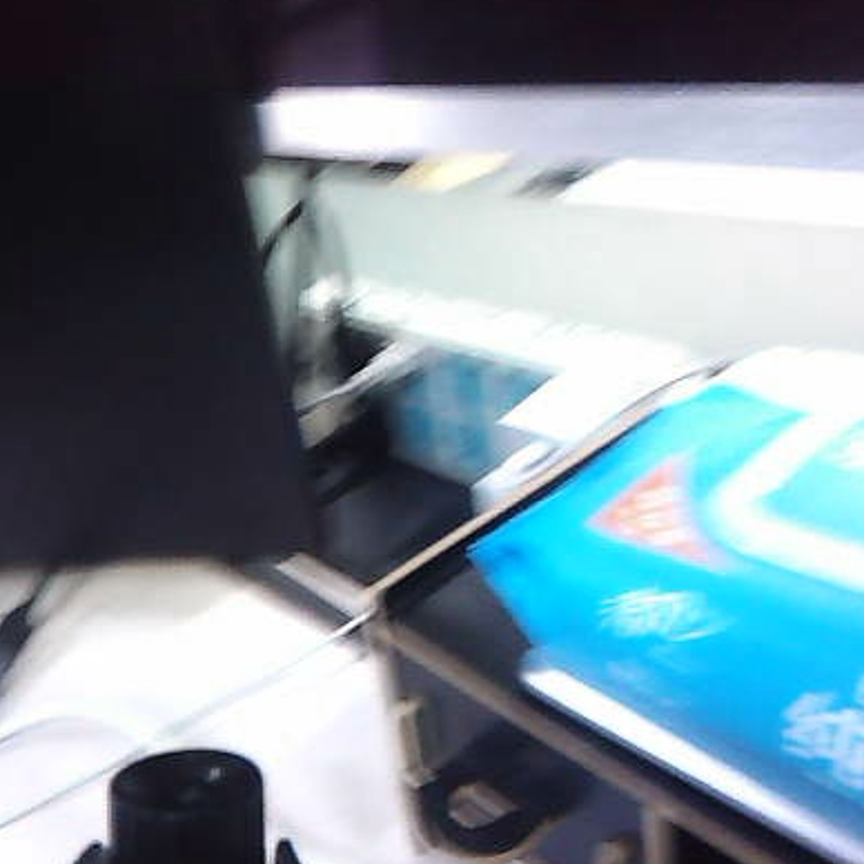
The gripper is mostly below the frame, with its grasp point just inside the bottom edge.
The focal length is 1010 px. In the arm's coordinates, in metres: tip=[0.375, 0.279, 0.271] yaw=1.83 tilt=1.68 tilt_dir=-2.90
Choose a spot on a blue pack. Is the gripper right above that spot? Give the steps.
Blue pack: pixel (753, 588)
Where the gripper would land: (198, 856)
Offset right in the image ≈ 0.101 m
Offset up in the image ≈ 0.127 m
Image right, in the arm's axes = (cos(yaw), sin(yaw)) = (cos(1.83), sin(1.83)) = (-0.256, 0.967)
Image up, in the arm's axes = (-sin(yaw), cos(yaw)) = (-0.967, -0.256)
Move = offset right · image right + offset up · image up = 0.101 · (-0.256, 0.967) + 0.127 · (-0.967, -0.256) = (-0.149, 0.065) m
New position = tip + move = (0.375, 0.279) + (-0.149, 0.065) = (0.226, 0.344) m
Length of the move = √((-0.149)² + 0.065²) = 0.163 m
Lined up (within 0.02 m)? 0.163 ≥ 0.02, so no
